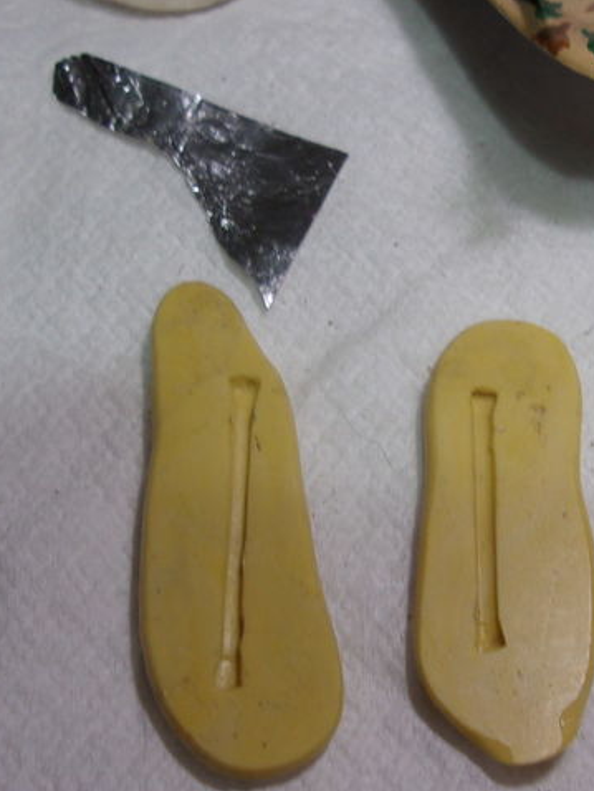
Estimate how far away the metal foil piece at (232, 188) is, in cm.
17.7
